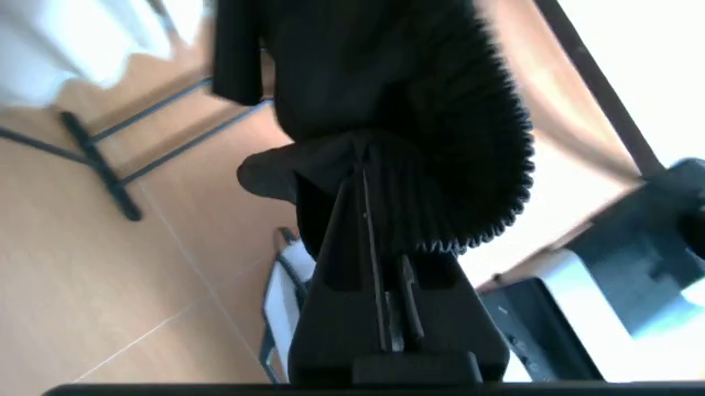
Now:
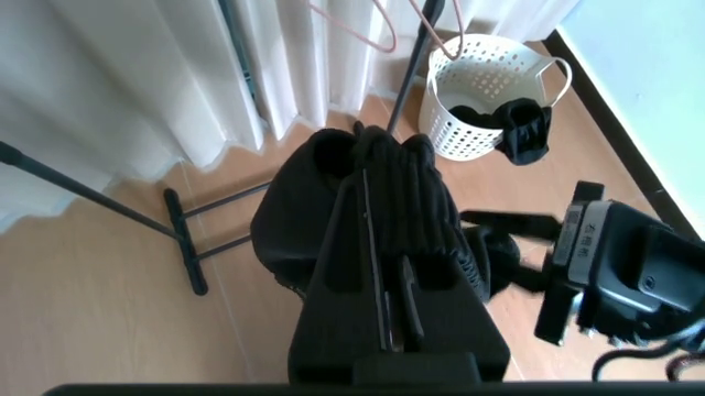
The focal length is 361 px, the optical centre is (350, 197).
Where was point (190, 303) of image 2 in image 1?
[124, 230]
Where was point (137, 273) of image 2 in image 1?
[54, 211]
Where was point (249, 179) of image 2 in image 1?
[161, 89]
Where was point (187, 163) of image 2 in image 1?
[80, 79]
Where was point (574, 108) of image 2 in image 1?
out of view
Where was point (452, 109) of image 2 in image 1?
out of view
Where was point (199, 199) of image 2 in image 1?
[106, 119]
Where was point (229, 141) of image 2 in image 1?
[129, 48]
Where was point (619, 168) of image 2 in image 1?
[547, 33]
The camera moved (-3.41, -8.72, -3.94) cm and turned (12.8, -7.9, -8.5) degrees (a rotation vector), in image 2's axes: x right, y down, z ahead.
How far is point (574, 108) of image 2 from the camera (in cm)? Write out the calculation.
Match in image 1: out of view, so can't triangulate
Estimated depth ≈ 155.9 cm
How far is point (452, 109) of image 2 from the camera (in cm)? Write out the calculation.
Match in image 1: out of view, so can't triangulate
Estimated depth ≈ 150.7 cm
